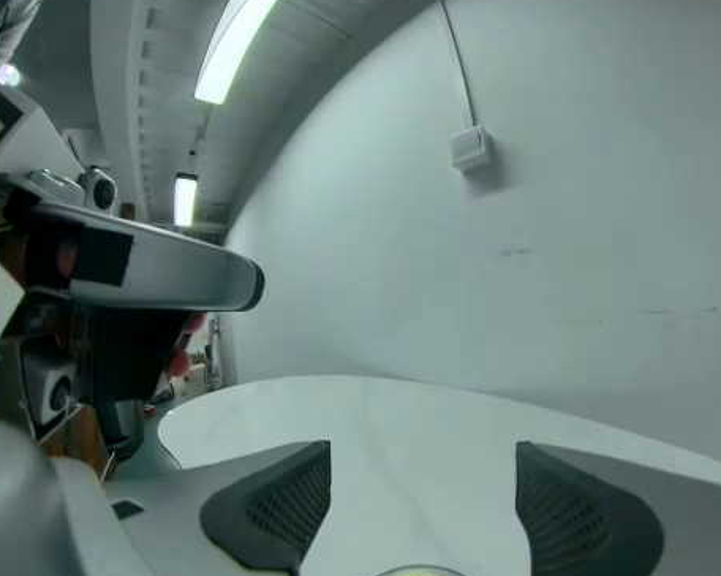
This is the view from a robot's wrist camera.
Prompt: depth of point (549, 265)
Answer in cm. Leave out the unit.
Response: 37.9

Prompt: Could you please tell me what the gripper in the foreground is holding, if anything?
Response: The gripper's jaws are open and aren't holding anything.

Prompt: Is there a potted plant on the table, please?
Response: No, there isn't one in view.

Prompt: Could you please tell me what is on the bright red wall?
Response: The wall is actually white, with a small switch-like box and a cable on it.

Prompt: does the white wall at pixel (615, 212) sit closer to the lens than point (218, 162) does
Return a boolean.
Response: true

